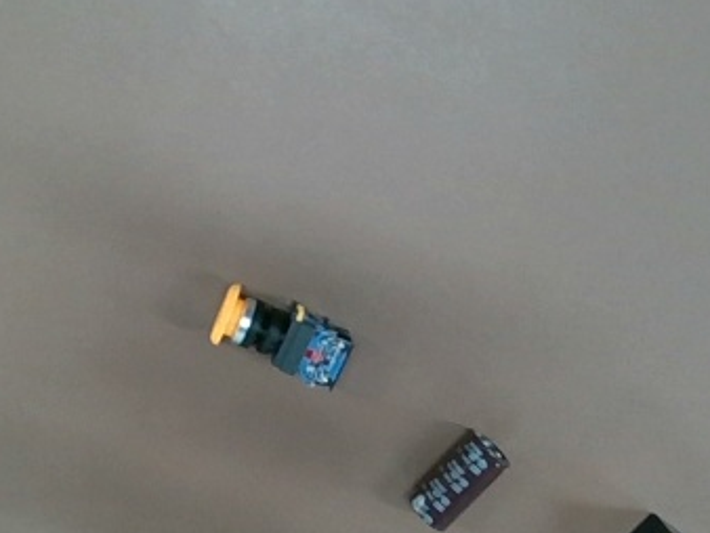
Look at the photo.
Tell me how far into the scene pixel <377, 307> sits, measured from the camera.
19.7 inches.
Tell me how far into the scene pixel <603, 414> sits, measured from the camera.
20.6 inches.
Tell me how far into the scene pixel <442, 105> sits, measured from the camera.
18.8 inches.
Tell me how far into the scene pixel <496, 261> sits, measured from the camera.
19.6 inches.
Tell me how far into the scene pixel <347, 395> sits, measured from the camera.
20.1 inches.
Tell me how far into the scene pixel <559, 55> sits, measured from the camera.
18.7 inches.
